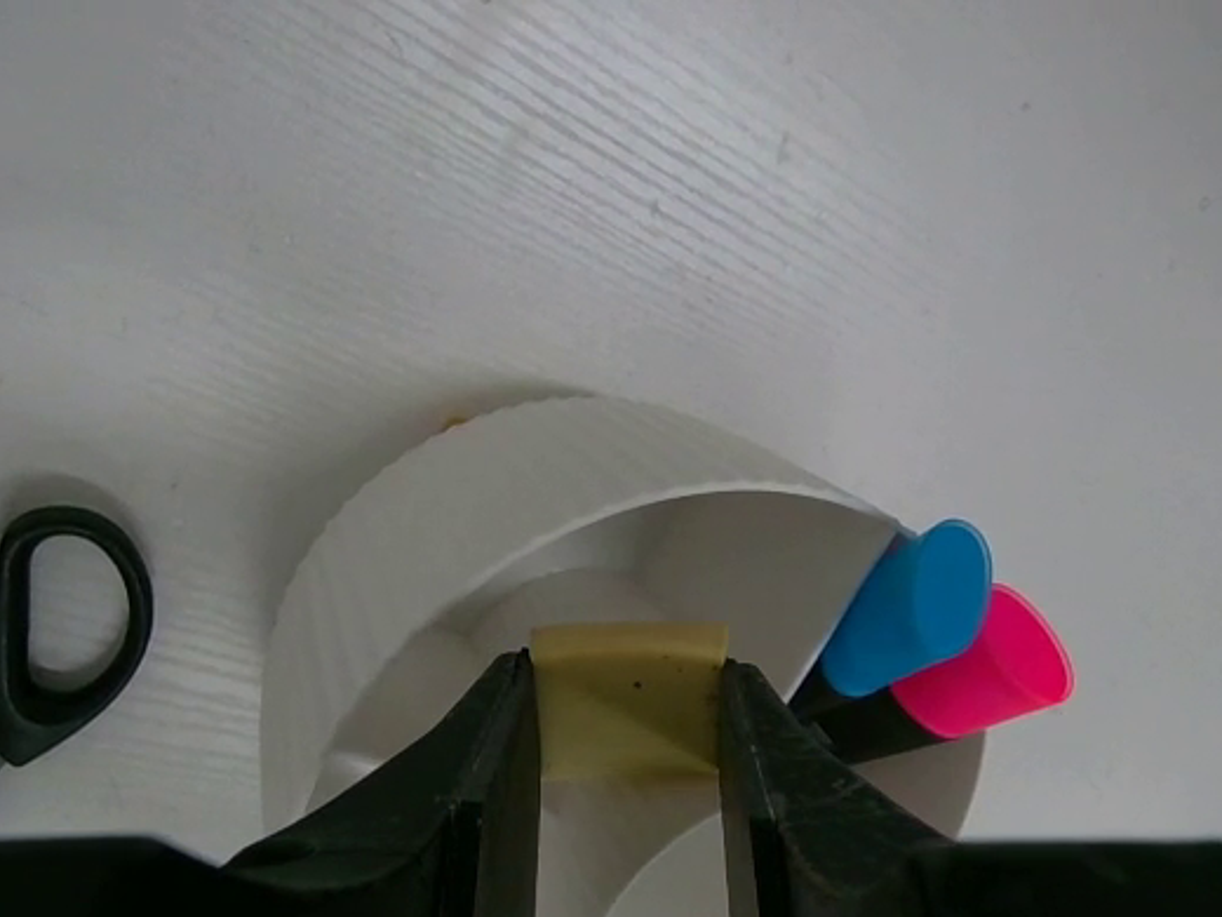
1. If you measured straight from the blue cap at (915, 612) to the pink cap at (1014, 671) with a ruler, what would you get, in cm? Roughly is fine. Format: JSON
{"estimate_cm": 3}
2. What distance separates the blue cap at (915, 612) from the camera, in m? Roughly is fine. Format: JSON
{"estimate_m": 0.16}
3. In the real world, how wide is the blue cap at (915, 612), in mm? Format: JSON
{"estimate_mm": 20}
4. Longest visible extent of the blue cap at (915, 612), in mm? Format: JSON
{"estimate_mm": 33}
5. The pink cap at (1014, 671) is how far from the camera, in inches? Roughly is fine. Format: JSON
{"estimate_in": 7}
